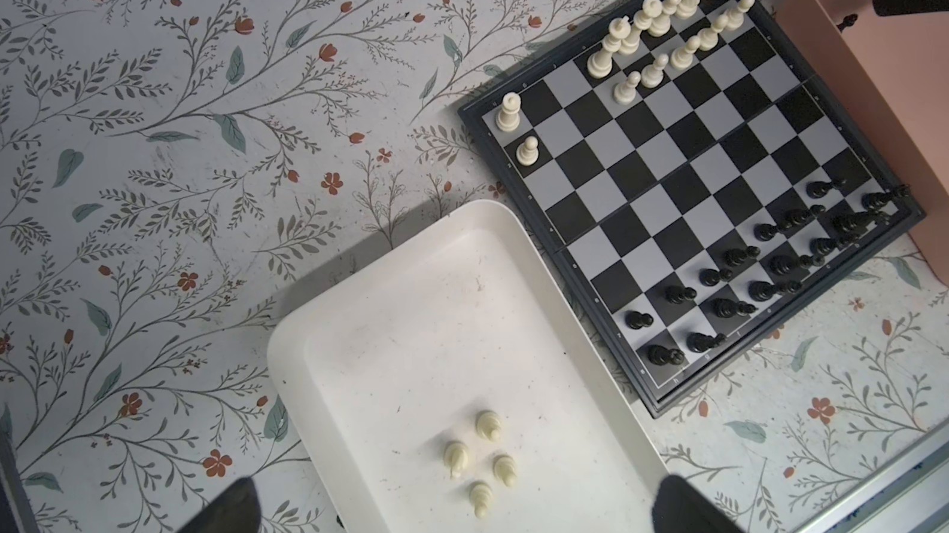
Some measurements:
To tow the board at 653,183 toward the nearer side edge of the picture, do you pull it left?
[A] no [B] yes
[A] no
If someone accidentally deleted half the image and the black pawn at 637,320 survived, which half went, left or right?
[A] left [B] right
[A] left
To spot the black pawn near the end of an edge-to-edge sweep of the photo, should the sweep begin at the left or right edge?
[A] left [B] right
[A] left
